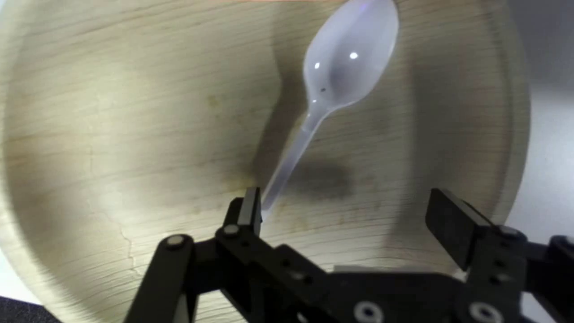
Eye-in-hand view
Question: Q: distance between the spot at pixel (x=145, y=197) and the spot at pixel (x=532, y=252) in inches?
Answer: ~6.9 inches

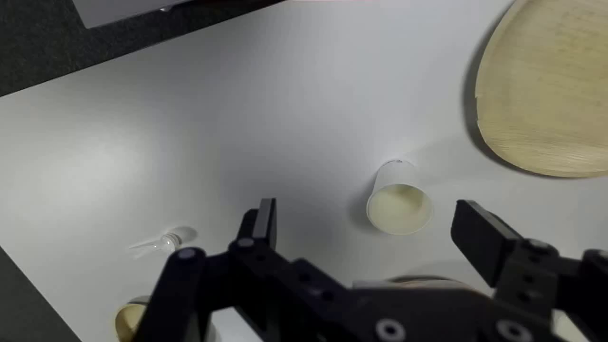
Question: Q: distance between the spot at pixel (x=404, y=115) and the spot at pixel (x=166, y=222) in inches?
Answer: ~18.7 inches

